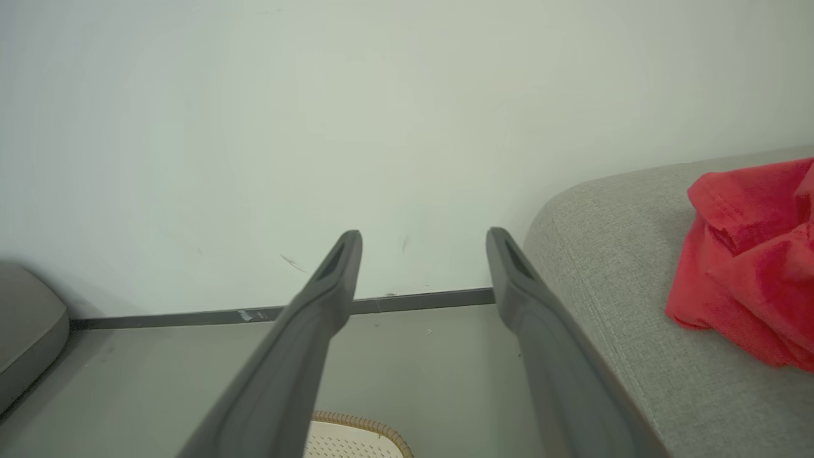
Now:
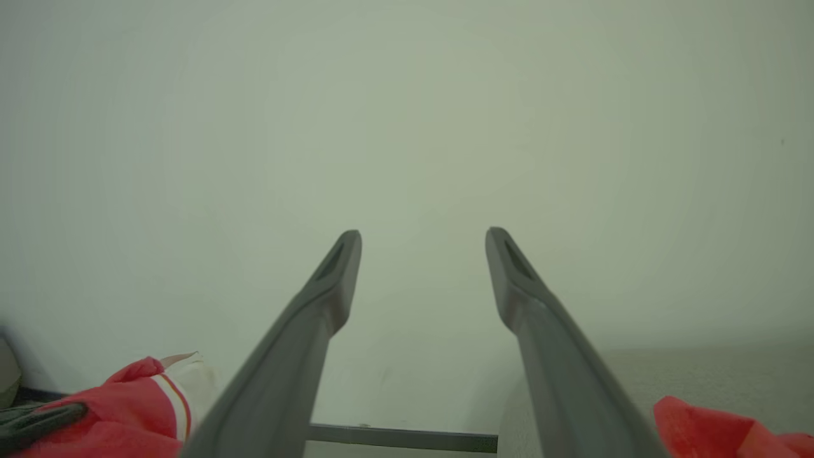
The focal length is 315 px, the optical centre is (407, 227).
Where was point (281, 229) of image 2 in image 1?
[270, 105]
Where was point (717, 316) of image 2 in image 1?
[743, 132]
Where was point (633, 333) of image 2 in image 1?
[653, 162]
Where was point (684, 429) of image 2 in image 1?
[723, 194]
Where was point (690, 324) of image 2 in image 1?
[715, 145]
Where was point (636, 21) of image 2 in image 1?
out of view
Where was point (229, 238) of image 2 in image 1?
[219, 126]
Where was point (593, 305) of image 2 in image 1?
[611, 138]
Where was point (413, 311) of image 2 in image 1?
[423, 174]
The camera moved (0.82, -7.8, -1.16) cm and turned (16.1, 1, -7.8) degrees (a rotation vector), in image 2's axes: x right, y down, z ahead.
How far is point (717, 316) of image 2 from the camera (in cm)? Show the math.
Match in image 1: (743, 132)
Lens distortion: too large to triangulate
Depth by eye ≈ 44.2 cm
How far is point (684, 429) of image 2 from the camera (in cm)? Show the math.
Match in image 1: (723, 194)
Lens distortion: too large to triangulate
Depth by eye ≈ 20.8 cm
